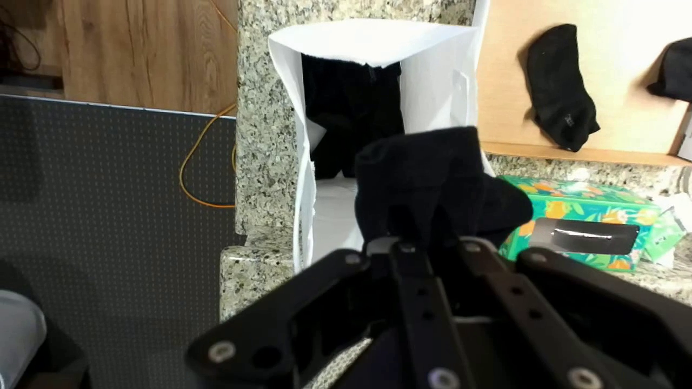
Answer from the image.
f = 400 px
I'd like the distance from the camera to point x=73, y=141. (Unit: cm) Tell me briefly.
The depth is 142 centimeters.

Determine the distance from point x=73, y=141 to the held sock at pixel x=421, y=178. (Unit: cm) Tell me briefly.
I get 164 centimeters.

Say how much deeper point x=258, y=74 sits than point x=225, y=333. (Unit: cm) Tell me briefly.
About 49 centimeters further away.

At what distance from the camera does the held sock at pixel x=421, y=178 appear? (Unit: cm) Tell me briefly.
Depth: 14 centimeters.

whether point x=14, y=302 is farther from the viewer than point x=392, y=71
yes

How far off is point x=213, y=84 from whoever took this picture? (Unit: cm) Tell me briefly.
Around 139 centimeters.

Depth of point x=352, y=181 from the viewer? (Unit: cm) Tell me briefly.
Maybe 63 centimeters.

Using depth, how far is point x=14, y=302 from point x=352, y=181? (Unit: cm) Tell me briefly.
The distance is about 173 centimeters.

